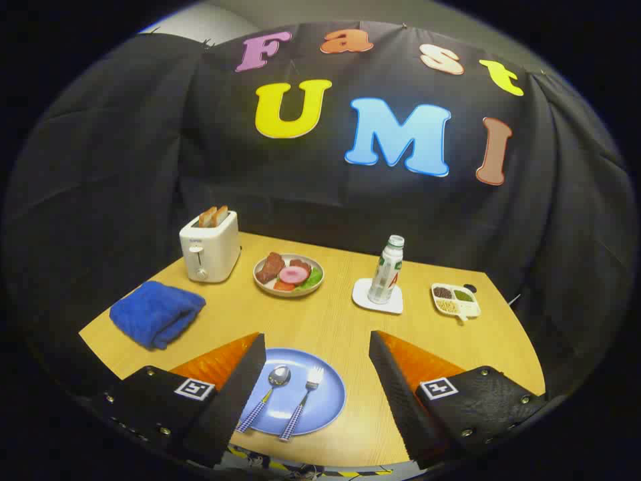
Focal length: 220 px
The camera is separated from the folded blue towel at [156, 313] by 33 centimetres.
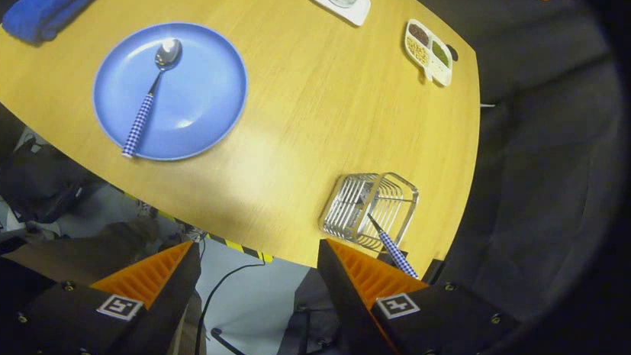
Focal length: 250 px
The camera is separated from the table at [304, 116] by 35 centimetres.
